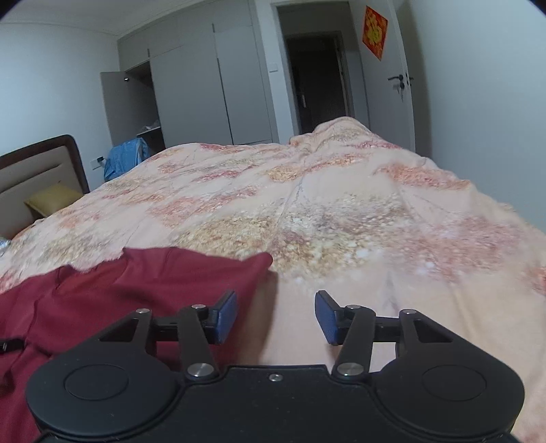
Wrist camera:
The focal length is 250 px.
which of point (181, 87) and point (437, 144) does the camera see from farther away
Reply in plain English.
Point (181, 87) is farther.
At which pixel can you see the bedspread, and how far away, in cm? Don't guess: give unknown if it isn't shown.
(341, 211), 35 cm
